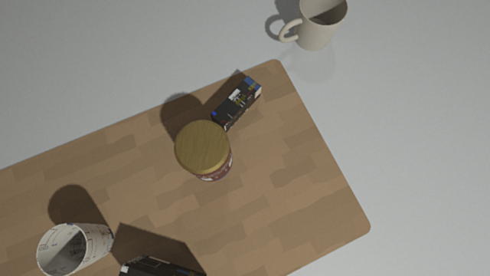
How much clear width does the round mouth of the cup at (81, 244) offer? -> 6.1 centimetres.
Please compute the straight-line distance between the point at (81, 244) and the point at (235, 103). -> 33.1 centimetres.
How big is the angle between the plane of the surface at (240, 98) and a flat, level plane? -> 0°.
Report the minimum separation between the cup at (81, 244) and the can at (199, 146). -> 15.0 centimetres.
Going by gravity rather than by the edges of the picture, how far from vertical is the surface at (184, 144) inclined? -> 90°.
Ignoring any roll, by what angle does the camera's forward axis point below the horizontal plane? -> 75°.
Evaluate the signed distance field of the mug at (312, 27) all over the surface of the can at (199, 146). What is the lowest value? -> 21.0 centimetres.
